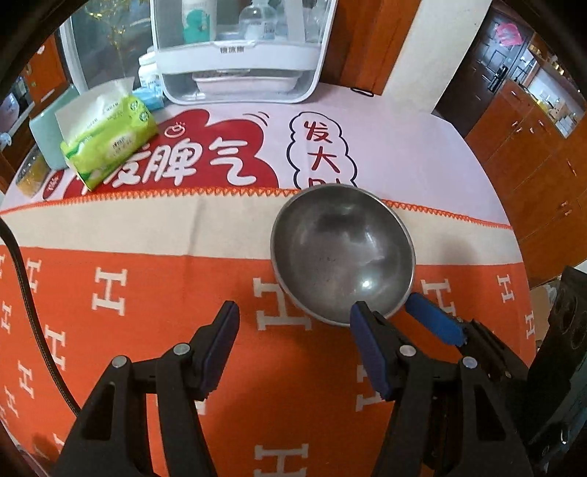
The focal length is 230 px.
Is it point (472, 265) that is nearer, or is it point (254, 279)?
point (254, 279)

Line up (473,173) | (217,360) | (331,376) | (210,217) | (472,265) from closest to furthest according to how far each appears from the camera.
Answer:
(217,360) < (331,376) < (210,217) < (472,265) < (473,173)

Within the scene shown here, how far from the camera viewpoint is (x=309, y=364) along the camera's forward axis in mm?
169

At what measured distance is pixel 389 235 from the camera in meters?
0.170

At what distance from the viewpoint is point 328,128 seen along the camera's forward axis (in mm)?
297

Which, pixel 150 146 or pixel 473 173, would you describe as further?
pixel 473 173

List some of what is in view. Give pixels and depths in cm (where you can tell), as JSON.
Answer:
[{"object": "single empty steel bowl", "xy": [342, 257], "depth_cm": 17.5}, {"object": "green tissue pack", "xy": [109, 142]}, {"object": "orange tablecloth", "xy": [147, 331], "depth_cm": 15.8}]

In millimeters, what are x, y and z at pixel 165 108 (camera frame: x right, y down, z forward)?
(-213, -237, 282)

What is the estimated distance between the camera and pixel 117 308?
160 mm

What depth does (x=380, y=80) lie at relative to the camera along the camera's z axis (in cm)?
36.0

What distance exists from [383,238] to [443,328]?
0.087 m

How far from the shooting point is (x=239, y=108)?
29.5 cm

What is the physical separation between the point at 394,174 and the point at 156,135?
0.344 metres

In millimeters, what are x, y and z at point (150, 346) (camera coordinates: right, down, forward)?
(-121, 84, 154)

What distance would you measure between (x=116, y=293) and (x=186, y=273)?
80 mm

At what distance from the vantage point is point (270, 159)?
253 millimetres

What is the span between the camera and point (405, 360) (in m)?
0.070

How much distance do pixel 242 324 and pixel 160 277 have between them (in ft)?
0.285
